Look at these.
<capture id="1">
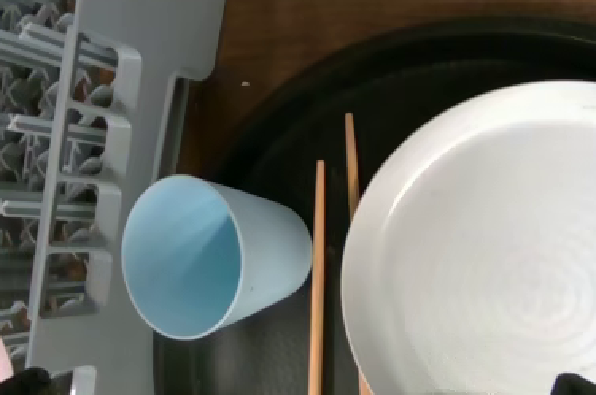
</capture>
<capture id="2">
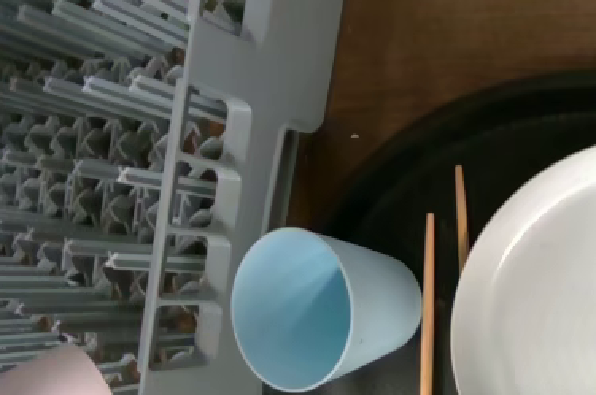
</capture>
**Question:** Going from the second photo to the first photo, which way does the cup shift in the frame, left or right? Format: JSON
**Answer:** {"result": "left"}

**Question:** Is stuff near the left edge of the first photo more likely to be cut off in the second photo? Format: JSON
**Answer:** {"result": "no"}

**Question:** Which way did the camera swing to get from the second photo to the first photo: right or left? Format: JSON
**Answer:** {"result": "right"}

